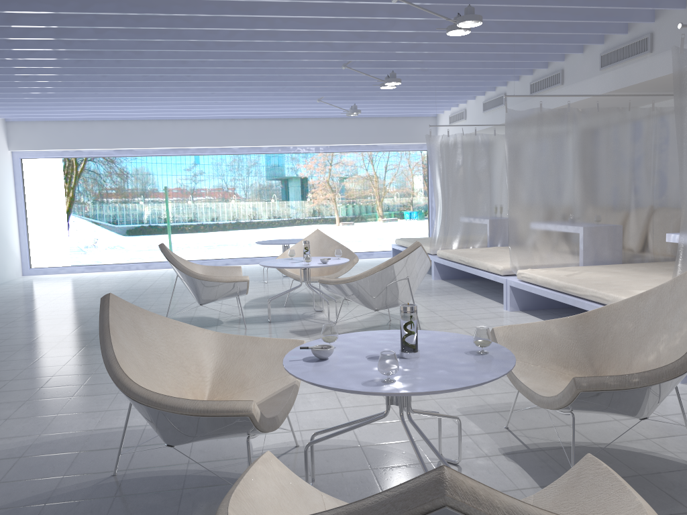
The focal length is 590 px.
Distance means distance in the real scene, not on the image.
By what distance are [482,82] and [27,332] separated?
5.88m

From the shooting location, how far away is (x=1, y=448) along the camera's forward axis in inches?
108

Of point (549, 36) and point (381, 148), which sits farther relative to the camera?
point (381, 148)

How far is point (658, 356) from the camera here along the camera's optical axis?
238 cm

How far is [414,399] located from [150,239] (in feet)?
30.6

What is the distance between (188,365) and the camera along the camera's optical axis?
2.56 meters

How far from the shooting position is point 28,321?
5.80 m

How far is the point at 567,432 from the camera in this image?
2.73 m

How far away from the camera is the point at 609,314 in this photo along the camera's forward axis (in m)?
2.74

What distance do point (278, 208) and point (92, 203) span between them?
350cm

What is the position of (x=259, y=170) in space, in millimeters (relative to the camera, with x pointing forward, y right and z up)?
(11745, -1649, 1715)

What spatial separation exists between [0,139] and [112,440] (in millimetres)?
7931

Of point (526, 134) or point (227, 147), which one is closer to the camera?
point (526, 134)

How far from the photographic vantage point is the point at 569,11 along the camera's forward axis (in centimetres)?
476

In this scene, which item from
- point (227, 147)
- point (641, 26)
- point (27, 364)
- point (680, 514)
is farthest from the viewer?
point (227, 147)

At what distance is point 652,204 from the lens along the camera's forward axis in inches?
225

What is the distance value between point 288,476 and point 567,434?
1702 mm

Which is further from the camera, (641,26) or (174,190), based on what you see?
(174,190)

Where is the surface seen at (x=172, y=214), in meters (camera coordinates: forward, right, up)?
(11.55, -3.32, 0.83)

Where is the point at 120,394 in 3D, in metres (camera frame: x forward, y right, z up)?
(3.48, -1.31, -0.80)

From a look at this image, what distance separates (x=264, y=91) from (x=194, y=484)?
19.5 feet

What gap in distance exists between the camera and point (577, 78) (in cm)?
603

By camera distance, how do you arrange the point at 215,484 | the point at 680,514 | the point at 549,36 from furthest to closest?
the point at 549,36, the point at 215,484, the point at 680,514
